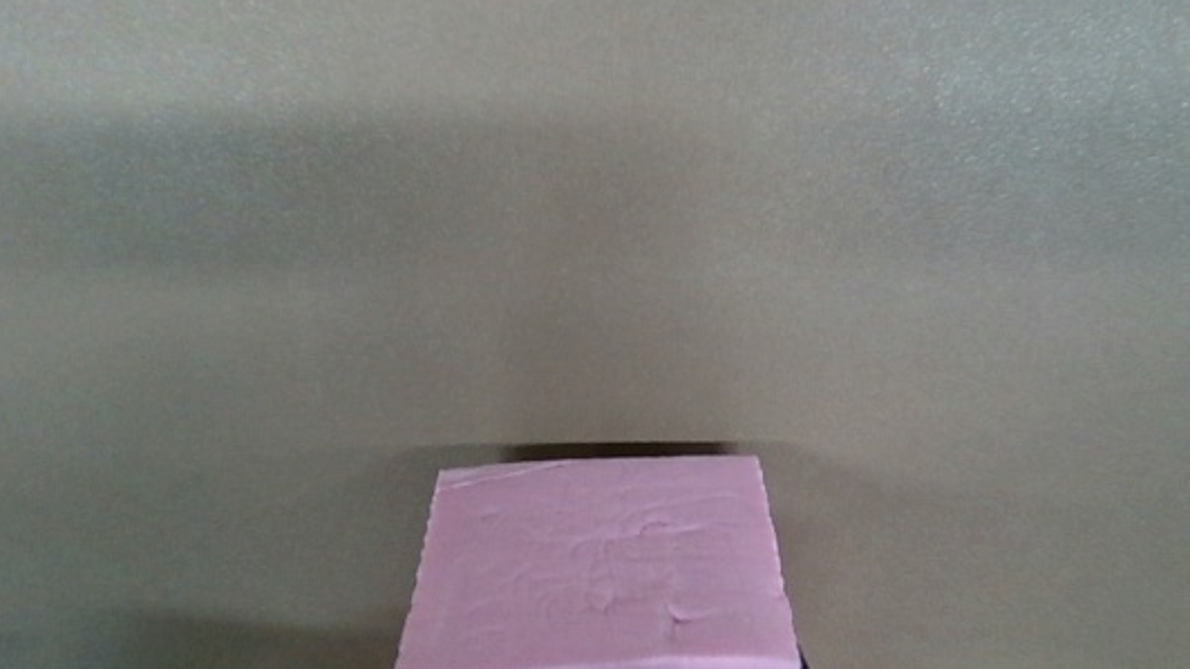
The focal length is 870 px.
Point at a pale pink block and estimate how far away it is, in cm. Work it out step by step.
Location: (600, 643)
Opposite edges: (397, 664), (797, 664)
Size in the image = 797 - 397 = 400 px
Real size ≈ 6.0 cm
Depth = focal length * real size / size in the image = 870 * 6.0 / 400 = 13.1 cm
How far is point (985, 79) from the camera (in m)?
0.169
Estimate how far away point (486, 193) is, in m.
0.177
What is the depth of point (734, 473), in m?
0.167
